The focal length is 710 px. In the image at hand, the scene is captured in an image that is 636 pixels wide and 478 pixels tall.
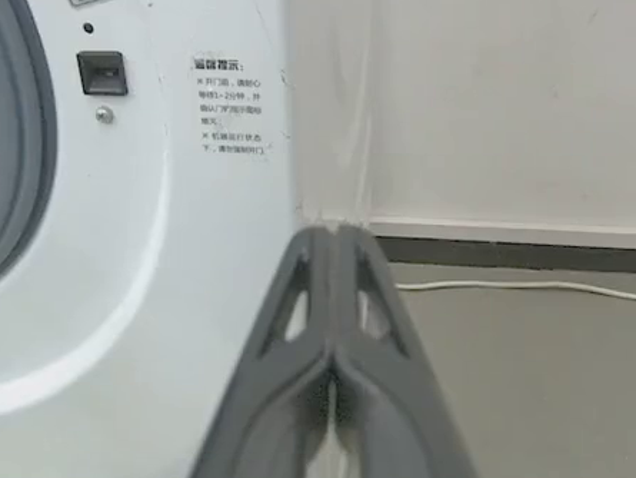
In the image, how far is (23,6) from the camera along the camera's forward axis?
330 millimetres

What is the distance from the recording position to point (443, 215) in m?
0.945

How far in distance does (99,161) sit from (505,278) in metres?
0.699

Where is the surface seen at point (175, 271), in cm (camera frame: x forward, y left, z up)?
(37.2, 7.6, -1.6)

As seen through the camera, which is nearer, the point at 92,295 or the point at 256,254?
the point at 256,254

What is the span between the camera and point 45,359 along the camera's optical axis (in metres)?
0.453

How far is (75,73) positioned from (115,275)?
0.120 meters

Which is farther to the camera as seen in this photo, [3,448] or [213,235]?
[3,448]

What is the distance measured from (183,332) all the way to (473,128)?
0.578 metres

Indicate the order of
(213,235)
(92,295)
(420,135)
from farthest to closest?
(420,135)
(92,295)
(213,235)

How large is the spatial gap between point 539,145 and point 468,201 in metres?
0.118

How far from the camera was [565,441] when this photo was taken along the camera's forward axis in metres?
0.741

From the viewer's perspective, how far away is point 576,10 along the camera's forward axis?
2.543 ft

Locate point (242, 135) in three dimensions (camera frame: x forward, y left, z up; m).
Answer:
(0.323, 0.036, 0.049)

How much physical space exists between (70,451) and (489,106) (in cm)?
61.4

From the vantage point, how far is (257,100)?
0.312 meters

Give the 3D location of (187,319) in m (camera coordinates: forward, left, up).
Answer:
(0.390, 0.073, -0.044)

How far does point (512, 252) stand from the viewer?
0.954m

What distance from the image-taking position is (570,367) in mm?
826

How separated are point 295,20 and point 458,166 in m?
0.634

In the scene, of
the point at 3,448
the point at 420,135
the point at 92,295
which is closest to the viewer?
the point at 92,295

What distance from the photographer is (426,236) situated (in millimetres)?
965
